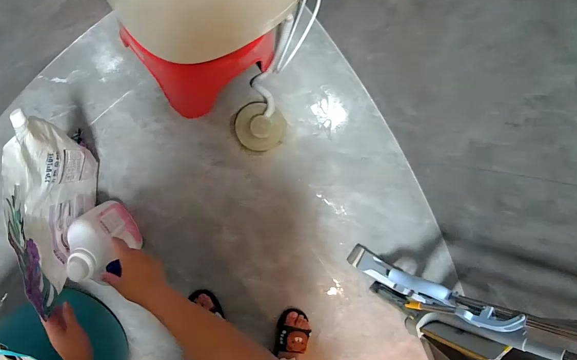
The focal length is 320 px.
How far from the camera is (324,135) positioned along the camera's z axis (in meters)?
0.842

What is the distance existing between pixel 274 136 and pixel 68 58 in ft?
1.938

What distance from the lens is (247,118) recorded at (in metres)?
0.762

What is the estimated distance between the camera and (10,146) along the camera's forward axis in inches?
12.50

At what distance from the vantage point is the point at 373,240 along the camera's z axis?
920 millimetres

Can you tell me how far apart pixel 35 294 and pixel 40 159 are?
220 millimetres

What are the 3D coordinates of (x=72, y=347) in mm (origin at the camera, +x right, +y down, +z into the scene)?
(-301, 233, 321)

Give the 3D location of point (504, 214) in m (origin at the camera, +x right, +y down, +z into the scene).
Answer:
(0.560, 0.075, 0.670)

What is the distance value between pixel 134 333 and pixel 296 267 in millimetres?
518

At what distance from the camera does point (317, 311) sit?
0.902 m

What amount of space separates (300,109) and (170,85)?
0.347 meters

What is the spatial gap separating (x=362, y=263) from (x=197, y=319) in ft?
2.008

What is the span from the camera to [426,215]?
95.1 centimetres

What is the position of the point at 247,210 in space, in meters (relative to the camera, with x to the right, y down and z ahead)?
(-0.108, 0.080, 0.816)

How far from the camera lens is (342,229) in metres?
0.890

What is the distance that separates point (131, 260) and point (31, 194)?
0.672ft

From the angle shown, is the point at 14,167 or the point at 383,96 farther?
the point at 383,96

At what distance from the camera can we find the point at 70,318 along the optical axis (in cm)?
35.9

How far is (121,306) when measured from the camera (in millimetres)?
744
